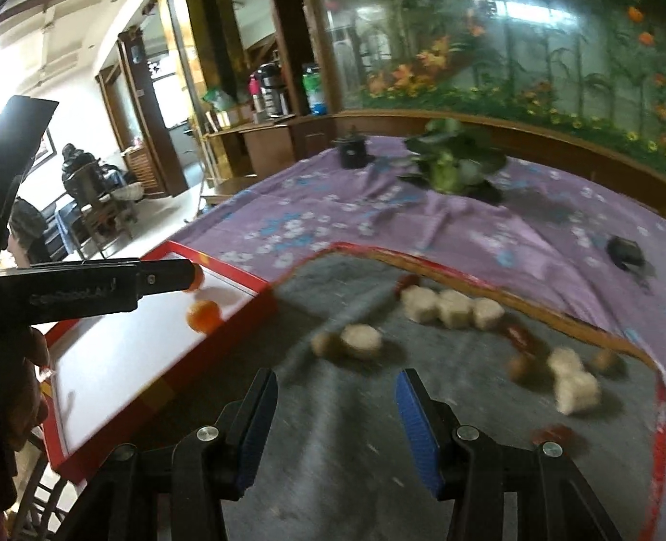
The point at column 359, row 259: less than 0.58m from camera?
Yep
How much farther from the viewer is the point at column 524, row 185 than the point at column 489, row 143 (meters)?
0.082
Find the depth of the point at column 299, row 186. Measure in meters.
0.542
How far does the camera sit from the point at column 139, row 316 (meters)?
0.296
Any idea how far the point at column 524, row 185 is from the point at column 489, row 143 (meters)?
0.147
